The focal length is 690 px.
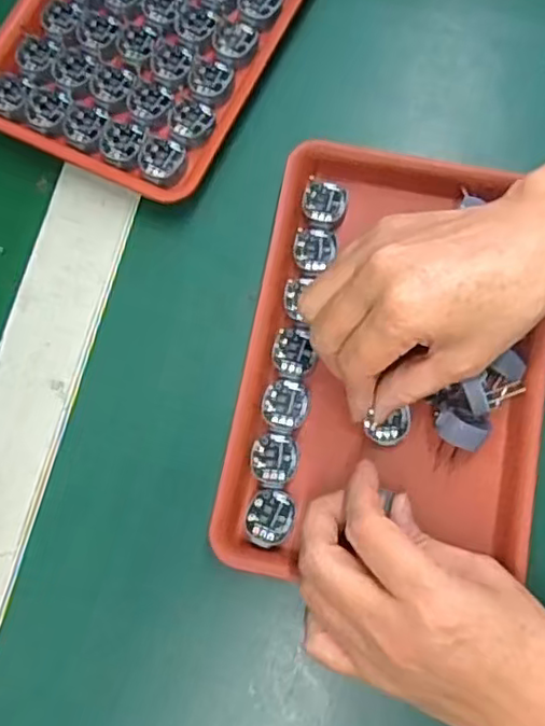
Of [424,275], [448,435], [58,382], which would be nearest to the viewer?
[424,275]

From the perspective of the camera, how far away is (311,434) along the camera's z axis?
1.225 feet

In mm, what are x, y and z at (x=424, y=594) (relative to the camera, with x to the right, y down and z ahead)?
(62, 94, 282)

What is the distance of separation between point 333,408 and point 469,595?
0.125m

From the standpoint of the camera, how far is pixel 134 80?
1.371ft

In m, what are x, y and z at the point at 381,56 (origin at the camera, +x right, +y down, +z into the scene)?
(0.069, -0.193, 0.430)

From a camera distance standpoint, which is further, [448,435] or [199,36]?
[199,36]

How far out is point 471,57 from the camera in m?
0.429

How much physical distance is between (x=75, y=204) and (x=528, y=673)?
34.1cm

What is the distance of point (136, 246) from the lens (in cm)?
40.1

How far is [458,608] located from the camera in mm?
280

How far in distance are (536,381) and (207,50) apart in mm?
274

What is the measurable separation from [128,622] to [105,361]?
0.458 feet

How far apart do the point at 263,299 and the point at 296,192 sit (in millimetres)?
66

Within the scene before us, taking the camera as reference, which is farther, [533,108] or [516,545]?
[533,108]

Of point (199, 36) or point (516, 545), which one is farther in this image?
point (199, 36)

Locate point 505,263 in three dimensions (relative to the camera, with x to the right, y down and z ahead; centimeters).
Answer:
(10.1, -4.4, 29.6)

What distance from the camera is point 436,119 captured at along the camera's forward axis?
0.422m

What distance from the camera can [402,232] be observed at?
31.7 centimetres

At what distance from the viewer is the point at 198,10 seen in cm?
42.6

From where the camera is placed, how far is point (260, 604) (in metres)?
0.363

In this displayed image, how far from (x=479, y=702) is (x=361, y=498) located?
0.314ft

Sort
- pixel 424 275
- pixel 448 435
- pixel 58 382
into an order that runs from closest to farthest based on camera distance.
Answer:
1. pixel 424 275
2. pixel 448 435
3. pixel 58 382
